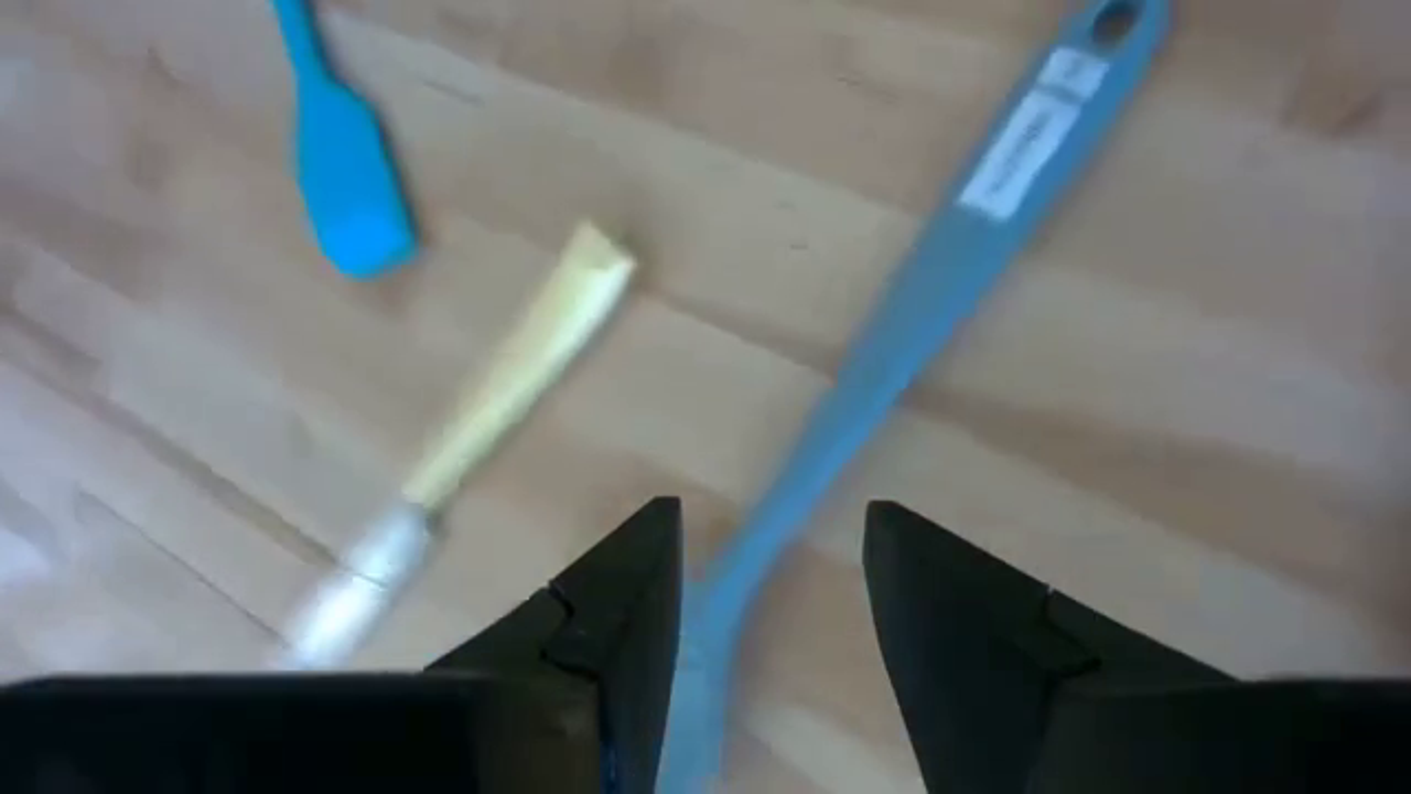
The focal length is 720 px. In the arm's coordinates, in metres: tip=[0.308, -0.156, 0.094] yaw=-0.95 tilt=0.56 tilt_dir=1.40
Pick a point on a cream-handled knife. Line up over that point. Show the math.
Cream-handled knife: at (497, 409)
Where the gripper would land: (882, 487)
Offset right in the image ~ -0.112 m
Offset up in the image ~ 0.022 m
Image right, in the arm's axes = (cos(yaw), sin(yaw)) = (cos(-0.95), sin(-0.95)) = (0.582, -0.813)
Image up, in the arm's axes = (-sin(yaw), cos(yaw)) = (0.813, 0.582)
Move = offset right * image right + offset up * image up = -0.112 * (0.582, -0.813) + 0.022 * (0.813, 0.582) = (-0.047, 0.104) m
New position = tip + move = (0.308, -0.156) + (-0.047, 0.104) = (0.261, -0.052) m
Distance to move = sqrt((-0.047)**2 + 0.104**2) = 0.114 m
Lined up before moving (within 0.02 m)? 0.114 >= 0.02, so no
